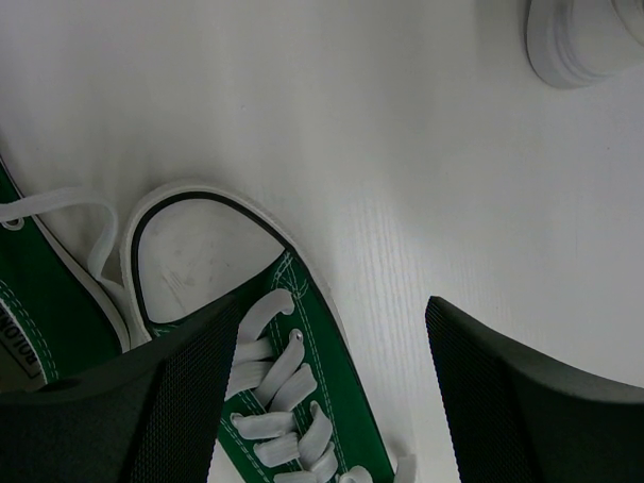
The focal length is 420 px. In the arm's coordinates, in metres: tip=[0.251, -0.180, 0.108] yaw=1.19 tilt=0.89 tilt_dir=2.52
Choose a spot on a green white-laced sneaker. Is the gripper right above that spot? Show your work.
Green white-laced sneaker: at (299, 431)
Going straight down, the gripper lands at: (298, 292)
Gap right in the picture ~ -0.005 m
Gap up in the picture ~ -0.060 m
Picture right, in the arm's axes = (cos(yaw), sin(yaw)) = (cos(1.19), sin(1.19)) = (0.372, 0.928)
Picture up, in the arm's axes = (-sin(yaw), cos(yaw)) = (-0.928, 0.372)
Move = gap right * picture right + gap up * picture up = -0.005 * (0.372, 0.928) + (-0.060) * (-0.928, 0.372) = (0.054, -0.027) m
New position = tip + move = (0.251, -0.180) + (0.054, -0.027) = (0.305, -0.207) m
Length of the move = sqrt(0.054**2 + (-0.027)**2) = 0.060 m
Lined up (within 0.02 m)? 0.060 >= 0.02, so no
